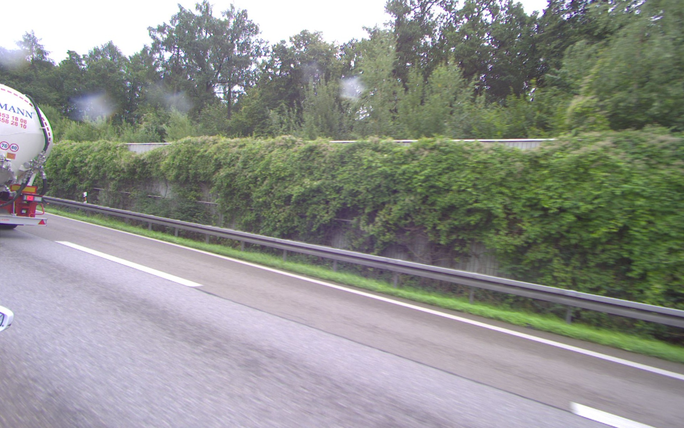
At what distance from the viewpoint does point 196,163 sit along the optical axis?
53.0 feet

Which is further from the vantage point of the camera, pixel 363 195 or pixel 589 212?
pixel 363 195

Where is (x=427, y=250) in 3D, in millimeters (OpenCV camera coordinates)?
(2591, 808, 10839)

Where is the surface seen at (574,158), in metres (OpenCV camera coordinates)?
(5.52, -1.49, 8.41)

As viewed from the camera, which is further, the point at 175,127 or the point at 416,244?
the point at 175,127

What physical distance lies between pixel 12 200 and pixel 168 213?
819cm

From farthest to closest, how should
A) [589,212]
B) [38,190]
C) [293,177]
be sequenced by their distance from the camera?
1. [293,177]
2. [38,190]
3. [589,212]

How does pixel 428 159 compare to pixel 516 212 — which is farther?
pixel 428 159

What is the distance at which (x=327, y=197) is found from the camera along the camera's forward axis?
1231cm

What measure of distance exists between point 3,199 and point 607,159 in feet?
53.4

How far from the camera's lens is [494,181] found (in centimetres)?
949

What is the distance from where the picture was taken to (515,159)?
9329mm

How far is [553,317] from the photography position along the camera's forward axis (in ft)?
28.4

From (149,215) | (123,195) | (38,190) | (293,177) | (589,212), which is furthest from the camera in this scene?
(123,195)

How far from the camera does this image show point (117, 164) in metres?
19.9

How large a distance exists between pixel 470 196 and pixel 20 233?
13064 millimetres

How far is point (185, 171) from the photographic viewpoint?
1656 cm

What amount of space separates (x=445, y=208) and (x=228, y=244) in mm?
9742

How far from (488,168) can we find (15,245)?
12.0 meters

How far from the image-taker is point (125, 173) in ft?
65.0

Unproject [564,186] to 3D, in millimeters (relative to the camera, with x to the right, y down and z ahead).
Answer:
(5360, -869, 8522)

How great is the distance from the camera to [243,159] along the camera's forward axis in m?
14.4

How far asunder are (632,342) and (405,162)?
6.85 m
